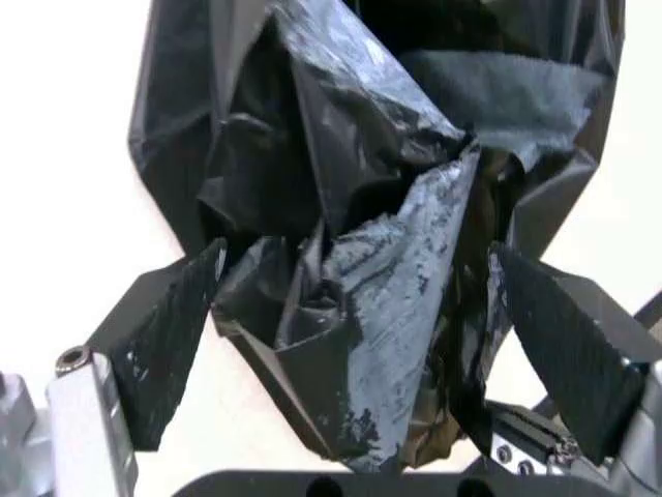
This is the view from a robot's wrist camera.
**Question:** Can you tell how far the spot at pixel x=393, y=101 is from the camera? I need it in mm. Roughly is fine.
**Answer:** 133

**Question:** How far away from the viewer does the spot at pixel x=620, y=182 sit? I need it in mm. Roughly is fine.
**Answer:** 419

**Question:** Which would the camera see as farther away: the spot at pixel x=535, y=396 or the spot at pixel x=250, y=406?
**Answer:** spot at pixel x=535, y=396

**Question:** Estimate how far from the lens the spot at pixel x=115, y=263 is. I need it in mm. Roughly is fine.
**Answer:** 244

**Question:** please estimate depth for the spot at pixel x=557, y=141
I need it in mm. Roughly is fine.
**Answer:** 175

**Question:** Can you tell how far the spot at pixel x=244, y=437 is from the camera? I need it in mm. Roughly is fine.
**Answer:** 354

